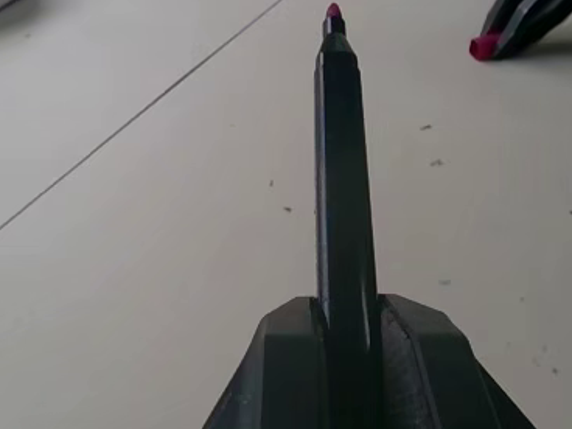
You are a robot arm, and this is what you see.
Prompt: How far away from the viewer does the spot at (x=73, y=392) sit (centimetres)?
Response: 21.3 cm.

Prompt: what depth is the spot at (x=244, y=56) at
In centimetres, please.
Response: 38.3 cm.

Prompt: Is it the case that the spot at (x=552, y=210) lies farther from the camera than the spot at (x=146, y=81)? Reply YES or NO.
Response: NO.

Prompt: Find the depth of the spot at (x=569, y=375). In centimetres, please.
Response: 20.7 cm.

